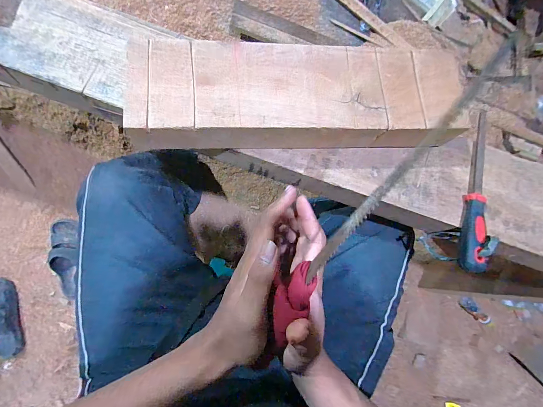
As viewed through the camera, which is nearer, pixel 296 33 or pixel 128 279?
pixel 128 279

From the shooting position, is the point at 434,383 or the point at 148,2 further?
the point at 434,383

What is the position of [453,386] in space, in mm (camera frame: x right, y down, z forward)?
(714, 721, 1092)

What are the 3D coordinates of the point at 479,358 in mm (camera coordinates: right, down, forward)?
(826, 617, 1102)

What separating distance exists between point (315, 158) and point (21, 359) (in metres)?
1.234

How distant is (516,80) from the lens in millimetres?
1098

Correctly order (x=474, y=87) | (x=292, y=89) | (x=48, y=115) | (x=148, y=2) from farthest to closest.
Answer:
(x=474, y=87) > (x=48, y=115) > (x=148, y=2) > (x=292, y=89)

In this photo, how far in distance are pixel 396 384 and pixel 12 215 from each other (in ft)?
4.967

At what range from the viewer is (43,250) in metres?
1.002

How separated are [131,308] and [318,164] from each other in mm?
350

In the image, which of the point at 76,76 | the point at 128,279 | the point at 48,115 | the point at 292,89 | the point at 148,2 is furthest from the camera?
the point at 48,115

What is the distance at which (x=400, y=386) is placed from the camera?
1.028 meters

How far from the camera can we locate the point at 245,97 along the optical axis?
32.9cm

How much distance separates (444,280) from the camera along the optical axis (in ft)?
3.129

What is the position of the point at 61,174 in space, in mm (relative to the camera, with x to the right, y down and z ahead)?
(-732, -101, 970)

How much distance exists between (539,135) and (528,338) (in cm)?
85.1

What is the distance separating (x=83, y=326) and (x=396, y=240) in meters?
0.509

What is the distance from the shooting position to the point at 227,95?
1.072ft

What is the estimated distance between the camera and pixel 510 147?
3.579ft

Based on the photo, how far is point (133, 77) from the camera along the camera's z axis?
0.320 meters

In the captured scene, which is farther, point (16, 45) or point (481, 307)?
point (481, 307)

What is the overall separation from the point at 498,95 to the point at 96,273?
1.441m

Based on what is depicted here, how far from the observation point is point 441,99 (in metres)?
0.359
